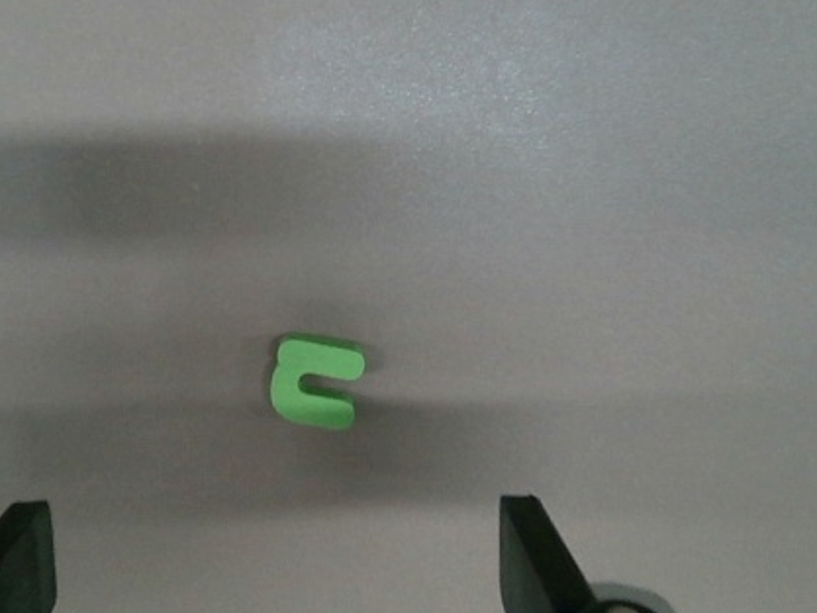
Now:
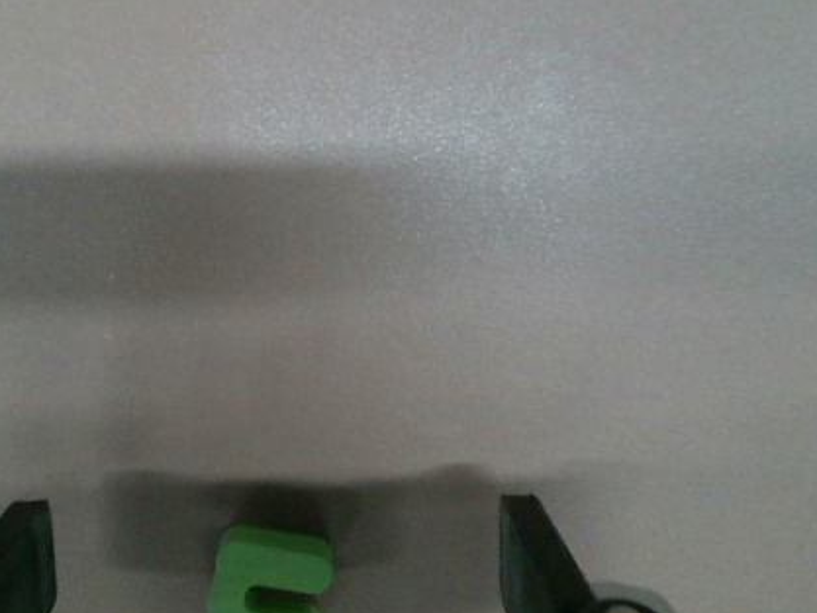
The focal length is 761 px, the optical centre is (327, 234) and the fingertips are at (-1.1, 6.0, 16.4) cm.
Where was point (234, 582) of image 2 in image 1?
[290, 370]
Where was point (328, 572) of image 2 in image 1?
[361, 363]
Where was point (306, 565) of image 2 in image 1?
[345, 358]
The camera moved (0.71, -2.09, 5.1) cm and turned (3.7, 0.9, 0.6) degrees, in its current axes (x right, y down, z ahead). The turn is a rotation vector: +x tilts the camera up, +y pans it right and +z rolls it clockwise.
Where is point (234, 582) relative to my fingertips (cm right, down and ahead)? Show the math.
Same point in image 1: (290, 370)
Lens distortion: small
Corrected for the turn = (290, 370) rotated by (-3.7, -0.9, -0.6) degrees = (279, 422)
Shift in y = 422 − 582 = -160 px
Pixels from centre = 422 − 234 = 188 px
Depth = (focal length × move down − pixels from centre × move ahead) / shift = (761 × (-2.09) − 188 × 5.1) / (-160) = (-1590.49 − 958.8) / (-160) = -2549.29 / (-160) = 15.9 cm
Right of the camera = (x − centre x) × depth / focal length = (234 − 327) × 15.9 / 761 = -1.9 cm
Down from the camera = (y − centre y) × depth / focal length = (582 − 234) × 15.9 / 761 = 7.3 cm
Offset = (right, down, depth) − fingertips = (-1.9, 7.3, 15.9) − (-1.1, 6.0, 16.4) = (-0.8, 1.3, -0.5) cm
Between the fingers? maybe
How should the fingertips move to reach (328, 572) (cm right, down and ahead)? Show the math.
Same point in image 1: (361, 363)
Lens distortion: small
Corrected for the turn = (361, 363) rotated by (-3.7, -0.9, -0.6) degrees = (351, 414)
Shift in y = 414 − 572 = -158 px
Pixels from centre = 414 − 234 = 180 px
Depth = (focal length × move down − pixels from centre × move ahead) / shift = (761 × (-2.09) − 180 × 5.1) / (-158) = (-1590.49 − 918) / (-158) = -2508.49 / (-158) = 15.9 cm
Right of the camera = (x − centre x) × depth / focal length = (328 − 327) × 15.9 / 761 = 0.0 cm
Down from the camera = (y − centre y) × depth / focal length = (572 − 234) × 15.9 / 761 = 7.1 cm
Offset = (right, down, depth) − fingertips = (0.0, 7.1, 15.9) − (-1.1, 6.0, 16.4) = (1.1, 1.1, -0.5) cm
Between the fingers? maybe
